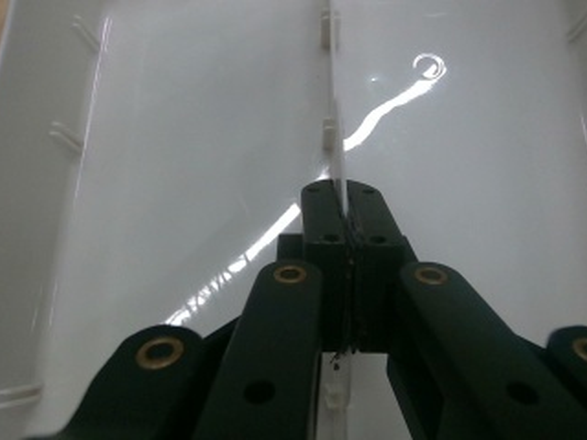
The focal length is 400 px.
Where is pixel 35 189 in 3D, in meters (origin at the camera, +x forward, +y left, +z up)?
(0.168, 0.106, 0.012)

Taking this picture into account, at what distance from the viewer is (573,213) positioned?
0.159 metres

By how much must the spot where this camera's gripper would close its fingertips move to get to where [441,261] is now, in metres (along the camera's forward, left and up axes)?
(0.051, -0.050, -0.021)

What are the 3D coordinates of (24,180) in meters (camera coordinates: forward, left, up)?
(0.163, 0.107, 0.016)

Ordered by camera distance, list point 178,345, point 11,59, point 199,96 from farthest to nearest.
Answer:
point 199,96
point 11,59
point 178,345

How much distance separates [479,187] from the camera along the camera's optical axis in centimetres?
16.5

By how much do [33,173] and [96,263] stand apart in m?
0.044

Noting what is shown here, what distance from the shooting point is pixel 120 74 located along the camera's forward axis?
0.198 metres

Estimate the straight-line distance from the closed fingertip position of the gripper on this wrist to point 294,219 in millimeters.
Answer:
66

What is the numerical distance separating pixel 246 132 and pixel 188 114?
0.030 metres

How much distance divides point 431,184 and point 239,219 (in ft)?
0.276

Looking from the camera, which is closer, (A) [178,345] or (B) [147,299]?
(A) [178,345]

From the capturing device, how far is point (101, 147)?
0.619 ft

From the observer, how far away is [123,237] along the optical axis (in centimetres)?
17.7

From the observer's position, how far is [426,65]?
0.182 m

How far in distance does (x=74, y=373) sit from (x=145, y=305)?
0.125 feet

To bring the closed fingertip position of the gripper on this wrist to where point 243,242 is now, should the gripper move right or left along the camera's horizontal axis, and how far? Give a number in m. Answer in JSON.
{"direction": "left", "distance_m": 0.031}

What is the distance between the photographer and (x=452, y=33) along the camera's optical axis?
0.605 feet

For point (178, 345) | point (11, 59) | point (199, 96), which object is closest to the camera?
point (178, 345)

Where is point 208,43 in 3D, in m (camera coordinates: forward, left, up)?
(0.198, 0.042, 0.088)

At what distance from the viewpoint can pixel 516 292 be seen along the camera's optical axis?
0.152 m

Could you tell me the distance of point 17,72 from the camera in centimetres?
16.1

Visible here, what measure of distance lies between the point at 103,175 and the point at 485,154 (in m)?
0.171

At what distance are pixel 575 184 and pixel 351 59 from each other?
11.2 cm

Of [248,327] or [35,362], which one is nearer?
[248,327]

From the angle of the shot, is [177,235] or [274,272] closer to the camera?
[274,272]

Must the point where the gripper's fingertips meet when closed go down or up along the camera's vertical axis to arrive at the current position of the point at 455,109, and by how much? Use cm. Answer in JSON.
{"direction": "up", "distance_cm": 4.6}
